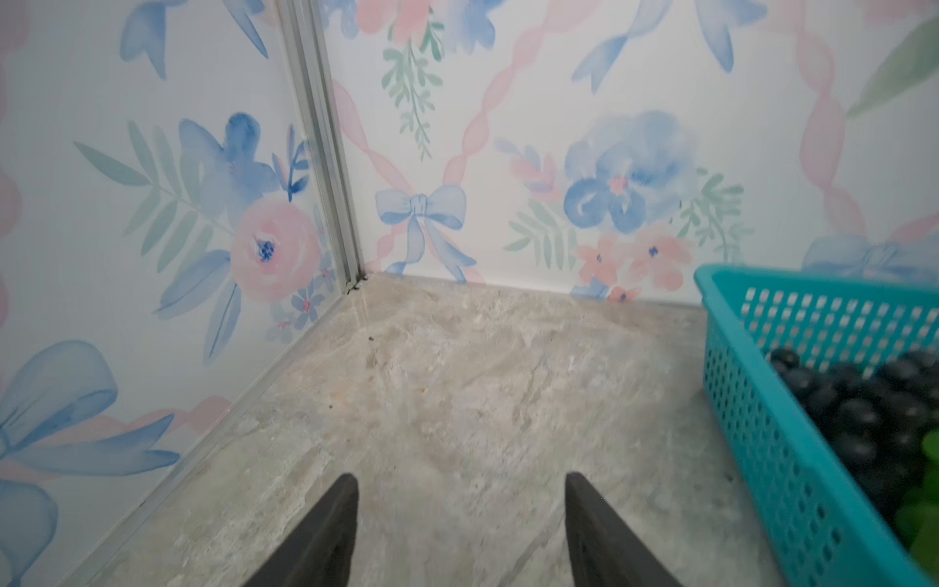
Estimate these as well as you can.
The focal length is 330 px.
which direction does the teal basket located at (819, 534) need to be dragged to reach the green leaf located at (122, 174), right or left?
Left

When the green leaf is moved to the teal basket located at (819, 534), is the motion up or down in the image?
Down

If someone dragged the teal basket located at (819, 534) to the green leaf, would that drag bring the object closer to the camera or farther from it?
Farther

